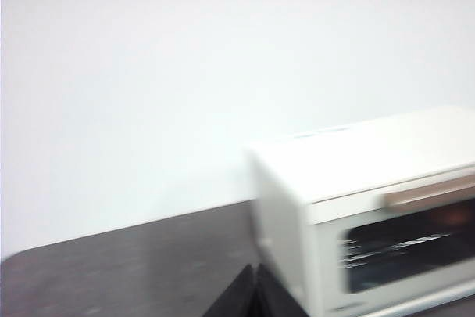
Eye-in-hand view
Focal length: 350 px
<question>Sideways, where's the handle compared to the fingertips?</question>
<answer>0.179 meters right.</answer>
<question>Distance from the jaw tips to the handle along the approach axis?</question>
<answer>~0.217 meters.</answer>
